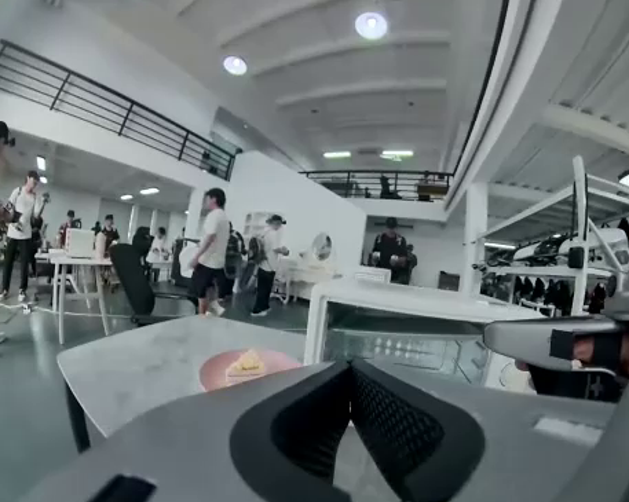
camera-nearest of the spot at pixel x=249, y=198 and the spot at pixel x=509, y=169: The spot at pixel x=509, y=169
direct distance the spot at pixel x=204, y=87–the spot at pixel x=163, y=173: 246 centimeters
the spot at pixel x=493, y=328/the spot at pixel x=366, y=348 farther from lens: The spot at pixel x=366, y=348
